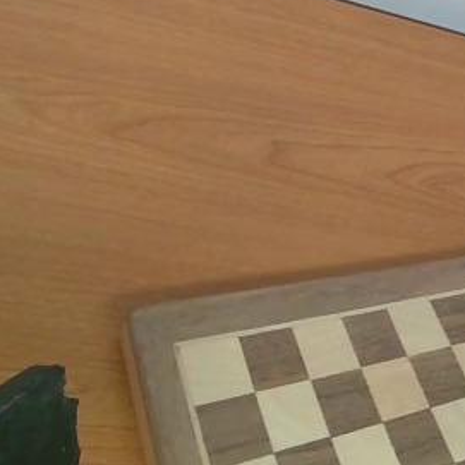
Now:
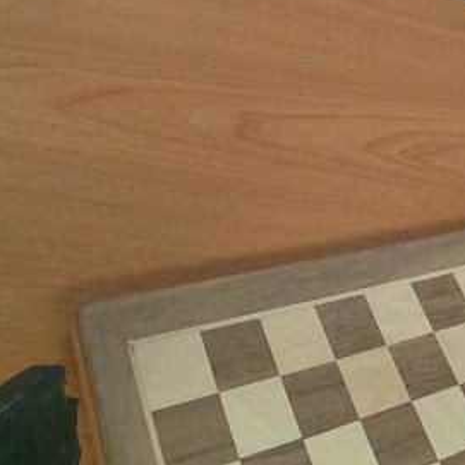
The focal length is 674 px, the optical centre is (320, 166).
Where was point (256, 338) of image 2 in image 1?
[288, 345]
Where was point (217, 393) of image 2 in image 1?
[253, 393]
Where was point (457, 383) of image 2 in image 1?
out of view
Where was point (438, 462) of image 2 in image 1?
[455, 464]
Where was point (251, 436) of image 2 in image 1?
[284, 433]
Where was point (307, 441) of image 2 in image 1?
[335, 440]
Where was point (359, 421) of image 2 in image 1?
[382, 423]
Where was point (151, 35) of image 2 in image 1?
[192, 68]
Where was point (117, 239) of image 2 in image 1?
[161, 252]
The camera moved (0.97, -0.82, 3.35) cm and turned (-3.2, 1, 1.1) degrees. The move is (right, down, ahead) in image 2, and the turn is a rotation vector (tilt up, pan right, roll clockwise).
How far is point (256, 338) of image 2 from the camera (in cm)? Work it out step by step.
Same point in image 1: (288, 345)
Lens distortion: small
Corrected for the turn = (288, 345) rotated by (3.2, -1, -1.1) degrees = (280, 306)
Shift in y = 306 - 338 = -32 px
Pixels from centre = 306 - 166 = 140 px
Depth = (focal length * move down - pixels from centre * move ahead) / shift = (674 * (-0.82) - 140 * 3.35) / (-32) = (-552.68 - 469) / (-32) = -1021.68 / (-32) = 31.9 cm
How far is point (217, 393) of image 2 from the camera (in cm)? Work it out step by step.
Same point in image 1: (253, 393)
Lens distortion: small
Corrected for the turn = (253, 393) rotated by (3.2, -1, -1.1) degrees = (246, 354)
Shift in y = 354 - 393 = -39 px
Pixels from centre = 354 - 166 = 188 px
Depth = (focal length * move down - pixels from centre * move ahead) / shift = (674 * (-0.82) - 188 * 3.35) / (-39) = (-552.68 - 629.8) / (-39) = -1182.48 / (-39) = 30.3 cm
